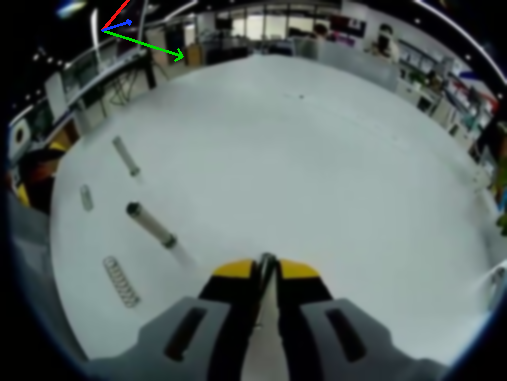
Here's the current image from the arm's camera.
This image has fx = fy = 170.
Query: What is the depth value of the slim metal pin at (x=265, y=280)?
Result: 10.7 centimetres
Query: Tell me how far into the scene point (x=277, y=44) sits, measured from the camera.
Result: 345.1 centimetres
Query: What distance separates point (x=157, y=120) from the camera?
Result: 26.7 centimetres
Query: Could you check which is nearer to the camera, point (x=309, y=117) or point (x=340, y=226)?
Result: point (x=340, y=226)
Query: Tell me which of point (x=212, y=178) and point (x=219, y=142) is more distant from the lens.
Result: point (x=219, y=142)
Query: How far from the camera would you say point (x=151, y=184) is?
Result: 16.8 centimetres
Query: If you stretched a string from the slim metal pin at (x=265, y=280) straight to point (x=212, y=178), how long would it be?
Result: 11.6 centimetres
